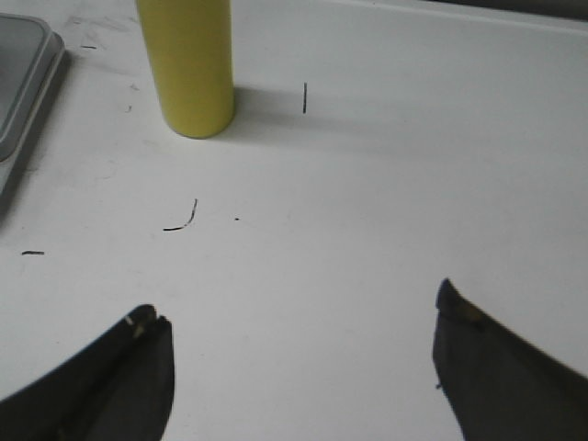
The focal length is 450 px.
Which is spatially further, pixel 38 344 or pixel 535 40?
pixel 535 40

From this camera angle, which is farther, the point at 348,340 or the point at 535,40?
the point at 535,40

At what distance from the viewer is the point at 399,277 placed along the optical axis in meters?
0.348

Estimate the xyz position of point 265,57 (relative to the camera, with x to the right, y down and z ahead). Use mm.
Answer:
(-25, -151, 451)

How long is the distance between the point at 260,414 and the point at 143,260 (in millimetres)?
136

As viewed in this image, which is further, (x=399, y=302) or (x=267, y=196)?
(x=267, y=196)

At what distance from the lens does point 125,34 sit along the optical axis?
0.446 meters

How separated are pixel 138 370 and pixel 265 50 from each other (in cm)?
40.8

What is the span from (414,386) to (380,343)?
0.114 feet

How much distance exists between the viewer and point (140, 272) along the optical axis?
1.082ft

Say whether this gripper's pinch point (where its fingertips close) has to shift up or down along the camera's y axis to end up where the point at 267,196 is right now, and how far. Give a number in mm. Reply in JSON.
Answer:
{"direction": "up", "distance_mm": 43}

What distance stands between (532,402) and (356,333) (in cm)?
25.8

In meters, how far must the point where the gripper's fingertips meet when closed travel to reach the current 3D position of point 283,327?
0.210

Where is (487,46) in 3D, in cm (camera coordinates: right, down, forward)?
(21.2, -17.6, 49.3)

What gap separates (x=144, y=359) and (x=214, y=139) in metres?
0.313

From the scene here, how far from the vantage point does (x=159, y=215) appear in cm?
35.4

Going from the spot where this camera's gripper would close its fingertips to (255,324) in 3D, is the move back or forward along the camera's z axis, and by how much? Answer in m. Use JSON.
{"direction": "forward", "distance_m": 0.203}

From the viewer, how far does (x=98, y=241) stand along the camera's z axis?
13.33 inches

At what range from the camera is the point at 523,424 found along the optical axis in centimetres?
7.4

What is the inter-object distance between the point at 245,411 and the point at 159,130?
9.41 inches

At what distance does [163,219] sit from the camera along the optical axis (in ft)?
1.158

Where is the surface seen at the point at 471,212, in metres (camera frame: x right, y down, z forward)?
(0.153, 0.002, 0.384)

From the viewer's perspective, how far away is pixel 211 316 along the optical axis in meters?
0.319

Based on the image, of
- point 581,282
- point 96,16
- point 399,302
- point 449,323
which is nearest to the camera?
point 449,323

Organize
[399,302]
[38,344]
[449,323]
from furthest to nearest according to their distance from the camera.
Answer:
[399,302] → [38,344] → [449,323]

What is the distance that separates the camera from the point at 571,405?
6.7 cm

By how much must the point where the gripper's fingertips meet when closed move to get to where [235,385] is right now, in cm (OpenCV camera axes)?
(-3.9, 8.3, 18.2)
